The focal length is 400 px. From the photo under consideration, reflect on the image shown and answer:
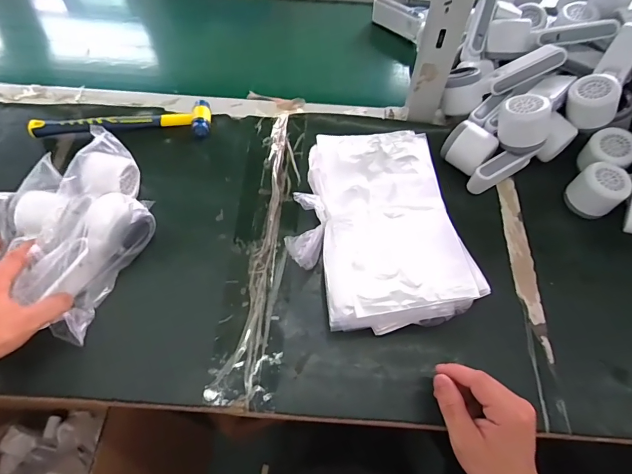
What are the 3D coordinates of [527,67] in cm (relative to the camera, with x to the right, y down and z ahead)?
(28.6, -22.8, 53.0)

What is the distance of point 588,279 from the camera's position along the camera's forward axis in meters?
0.48

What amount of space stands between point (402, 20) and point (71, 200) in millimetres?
597

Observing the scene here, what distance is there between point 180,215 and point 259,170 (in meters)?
0.12

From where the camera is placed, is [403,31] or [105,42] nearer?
[403,31]

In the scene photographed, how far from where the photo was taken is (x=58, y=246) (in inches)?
16.99

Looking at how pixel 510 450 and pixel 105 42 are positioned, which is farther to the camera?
pixel 105 42

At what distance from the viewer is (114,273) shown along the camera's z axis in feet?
1.51

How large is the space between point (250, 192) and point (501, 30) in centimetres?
43.3

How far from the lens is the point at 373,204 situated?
1.464ft

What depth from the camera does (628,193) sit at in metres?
0.48

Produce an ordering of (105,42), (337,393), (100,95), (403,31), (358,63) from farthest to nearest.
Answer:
(105,42) > (358,63) > (403,31) > (100,95) > (337,393)

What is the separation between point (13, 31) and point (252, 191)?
1873 millimetres

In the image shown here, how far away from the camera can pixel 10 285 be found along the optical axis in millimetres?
398

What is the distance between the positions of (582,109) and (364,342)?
42.3 centimetres

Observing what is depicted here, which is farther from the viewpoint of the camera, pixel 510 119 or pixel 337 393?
pixel 510 119

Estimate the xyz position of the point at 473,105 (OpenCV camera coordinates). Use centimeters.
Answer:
(22.3, -18.6, 55.9)

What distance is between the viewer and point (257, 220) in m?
0.51

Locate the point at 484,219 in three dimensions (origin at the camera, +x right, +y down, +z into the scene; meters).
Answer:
(0.223, -0.024, 0.520)

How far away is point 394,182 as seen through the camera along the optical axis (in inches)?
18.70

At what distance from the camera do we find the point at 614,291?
1.560 feet

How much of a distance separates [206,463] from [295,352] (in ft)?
2.46

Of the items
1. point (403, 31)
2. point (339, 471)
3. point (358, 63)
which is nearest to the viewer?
point (339, 471)
